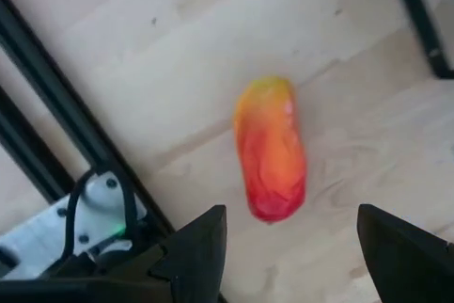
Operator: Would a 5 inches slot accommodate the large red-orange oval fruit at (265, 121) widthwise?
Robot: yes
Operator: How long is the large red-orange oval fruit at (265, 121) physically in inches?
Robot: 4.5 inches
